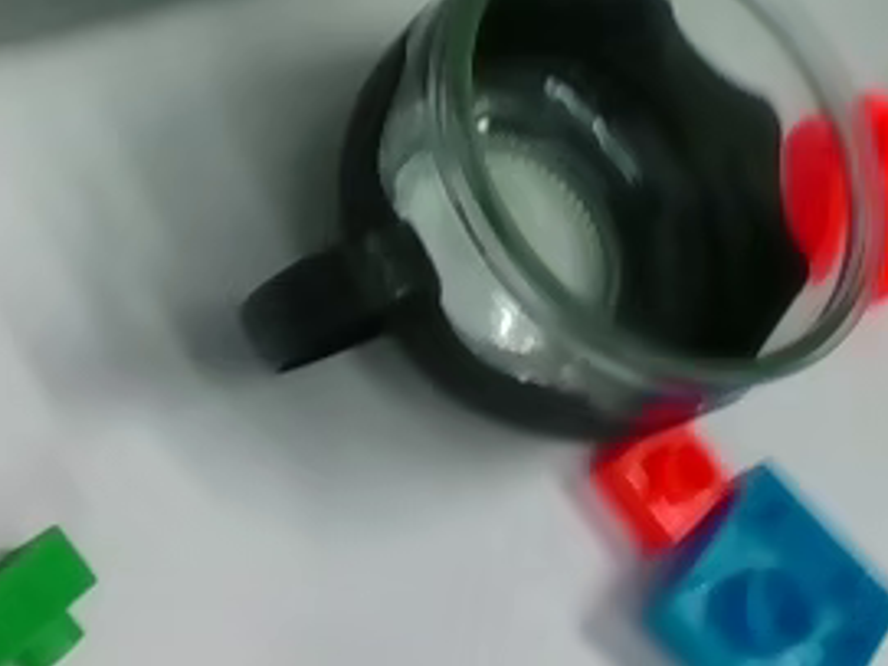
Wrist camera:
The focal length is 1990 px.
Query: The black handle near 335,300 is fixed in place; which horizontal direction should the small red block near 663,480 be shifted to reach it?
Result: left
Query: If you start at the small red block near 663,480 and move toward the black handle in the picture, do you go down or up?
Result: up
